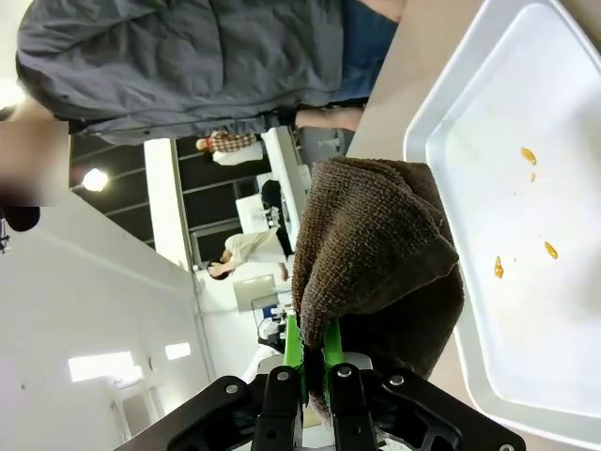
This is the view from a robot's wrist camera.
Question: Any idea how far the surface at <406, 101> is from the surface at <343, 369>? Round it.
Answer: 43 centimetres

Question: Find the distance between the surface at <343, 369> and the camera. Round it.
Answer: 10 centimetres

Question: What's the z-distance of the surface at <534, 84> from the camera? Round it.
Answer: 22 centimetres

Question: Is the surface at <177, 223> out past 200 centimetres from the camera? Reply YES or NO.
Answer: YES

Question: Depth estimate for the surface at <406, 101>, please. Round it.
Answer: 45 centimetres

